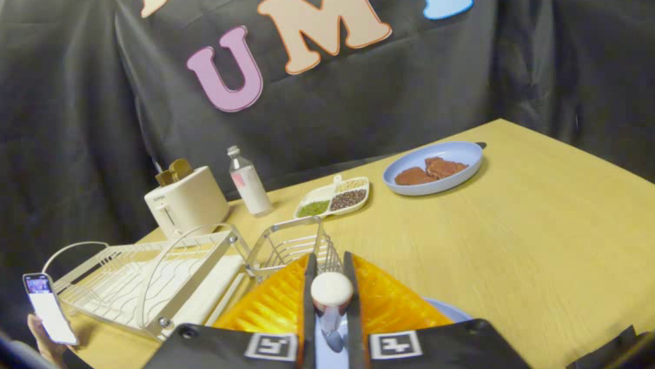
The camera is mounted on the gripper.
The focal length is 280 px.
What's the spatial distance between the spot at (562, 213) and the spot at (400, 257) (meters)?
0.221
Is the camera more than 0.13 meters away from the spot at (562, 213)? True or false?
True.
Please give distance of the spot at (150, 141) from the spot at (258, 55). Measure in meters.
0.590
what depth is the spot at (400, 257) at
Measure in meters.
0.338
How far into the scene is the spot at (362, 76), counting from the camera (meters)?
0.800
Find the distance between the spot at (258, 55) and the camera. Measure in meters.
0.840
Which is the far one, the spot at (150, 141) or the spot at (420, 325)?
spot at (150, 141)
